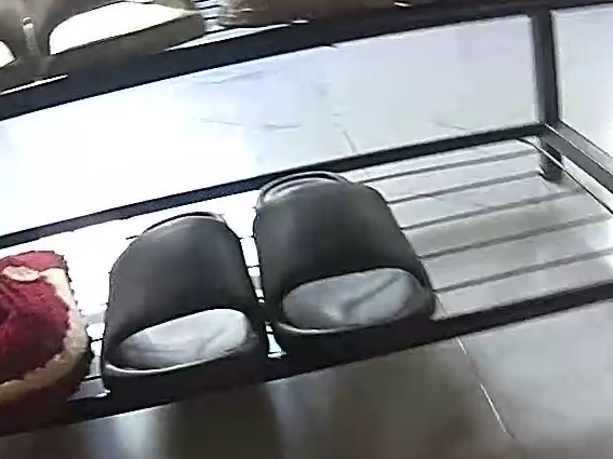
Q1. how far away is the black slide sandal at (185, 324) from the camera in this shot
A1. ~52.1 cm.

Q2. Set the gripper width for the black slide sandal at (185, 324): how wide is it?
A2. ~10.1 cm.

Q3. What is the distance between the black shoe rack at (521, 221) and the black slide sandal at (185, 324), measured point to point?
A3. ~36.6 cm.

